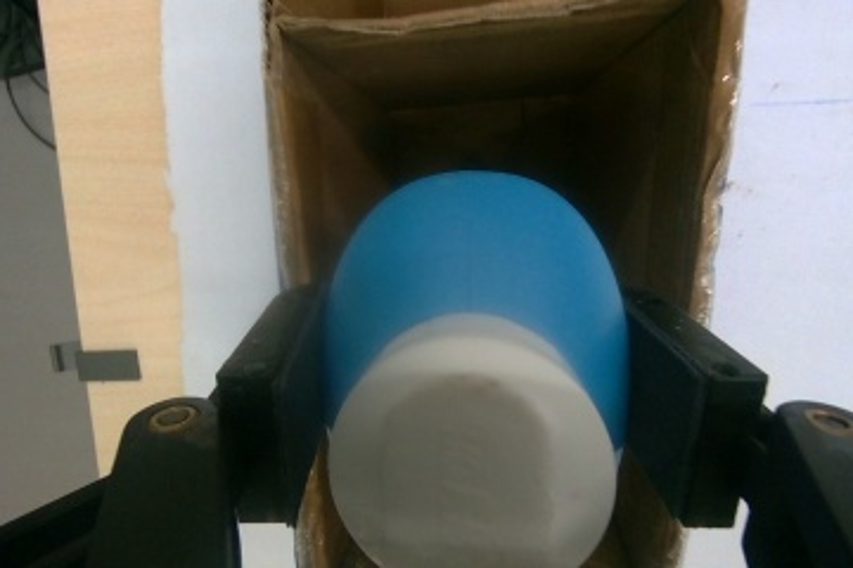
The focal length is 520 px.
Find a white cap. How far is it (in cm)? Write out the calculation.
Pixel: (472, 467)
Opposite edges: (330, 441), (610, 441)
Size in the image = 610 - 330 = 280 px
Real size ≈ 3.7 cm
Distance from the camera = focal length * real size / size in the image = 520 * 3.7 / 280 = 6.9 cm
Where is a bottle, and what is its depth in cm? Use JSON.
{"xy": [475, 349], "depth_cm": 6.7}
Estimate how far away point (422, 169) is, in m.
0.28
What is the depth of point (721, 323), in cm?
27.9
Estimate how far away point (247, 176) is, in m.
0.30
